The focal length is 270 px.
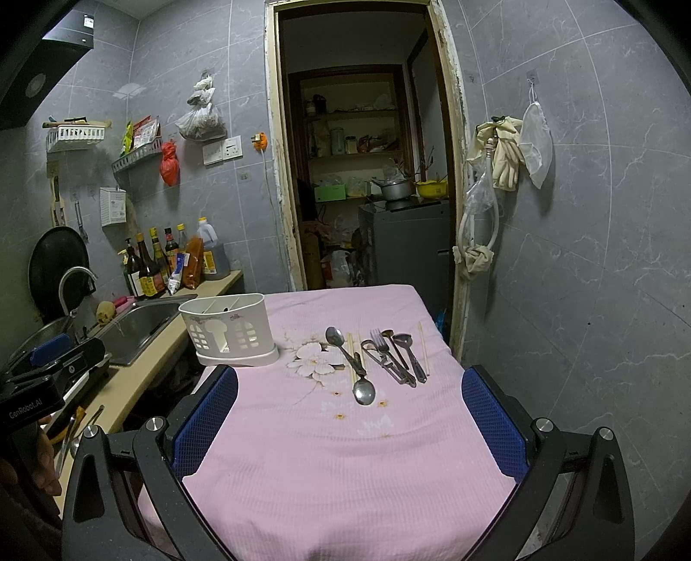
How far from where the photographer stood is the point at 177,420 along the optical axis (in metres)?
0.065

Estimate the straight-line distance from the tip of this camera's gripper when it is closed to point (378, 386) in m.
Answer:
0.298

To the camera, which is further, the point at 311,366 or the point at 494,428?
the point at 311,366

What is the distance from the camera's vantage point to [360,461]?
0.904 ft

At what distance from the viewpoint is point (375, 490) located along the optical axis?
0.770 ft

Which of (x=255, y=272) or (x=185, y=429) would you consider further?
(x=255, y=272)

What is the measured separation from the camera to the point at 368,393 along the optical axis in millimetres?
385

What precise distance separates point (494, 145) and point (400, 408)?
0.860 meters

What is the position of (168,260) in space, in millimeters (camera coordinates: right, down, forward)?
(-763, -130, 942)

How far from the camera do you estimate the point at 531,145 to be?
20.17 inches

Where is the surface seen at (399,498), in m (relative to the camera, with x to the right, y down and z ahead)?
(0.057, 0.228, 0.221)

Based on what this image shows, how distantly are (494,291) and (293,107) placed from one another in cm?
203.9

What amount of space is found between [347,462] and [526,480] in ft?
0.942

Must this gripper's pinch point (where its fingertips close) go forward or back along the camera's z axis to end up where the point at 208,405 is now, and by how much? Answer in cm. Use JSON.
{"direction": "back", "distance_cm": 5.0}

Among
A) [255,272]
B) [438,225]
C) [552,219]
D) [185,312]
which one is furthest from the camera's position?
[438,225]

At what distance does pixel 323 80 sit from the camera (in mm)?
1749

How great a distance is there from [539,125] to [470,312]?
2.850ft

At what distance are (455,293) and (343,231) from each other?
4.241ft

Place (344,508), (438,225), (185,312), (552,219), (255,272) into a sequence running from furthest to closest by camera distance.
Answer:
(438,225)
(255,272)
(552,219)
(185,312)
(344,508)

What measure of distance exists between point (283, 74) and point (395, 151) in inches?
56.13

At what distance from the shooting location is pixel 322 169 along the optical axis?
2106 mm

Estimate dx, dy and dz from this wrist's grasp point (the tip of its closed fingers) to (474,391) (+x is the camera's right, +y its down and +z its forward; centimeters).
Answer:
(5.0, 0.4, -3.7)

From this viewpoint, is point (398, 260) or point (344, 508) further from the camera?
point (398, 260)

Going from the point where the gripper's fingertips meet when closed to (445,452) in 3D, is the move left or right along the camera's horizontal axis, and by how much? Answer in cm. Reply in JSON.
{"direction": "right", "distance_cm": 12.1}

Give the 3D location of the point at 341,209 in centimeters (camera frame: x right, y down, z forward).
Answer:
(-5.1, -69.4, 219.2)

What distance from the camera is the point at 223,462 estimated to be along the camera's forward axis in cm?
27.1

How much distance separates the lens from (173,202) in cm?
91.5
